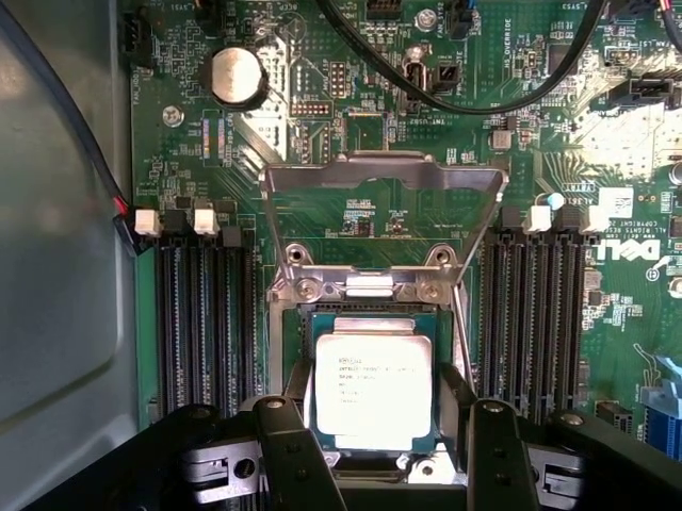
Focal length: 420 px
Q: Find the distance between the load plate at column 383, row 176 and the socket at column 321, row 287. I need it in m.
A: around 0.065 metres
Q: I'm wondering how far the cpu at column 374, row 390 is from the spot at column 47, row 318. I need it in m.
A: around 0.103 metres
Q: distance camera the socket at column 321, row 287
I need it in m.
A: around 0.156 metres
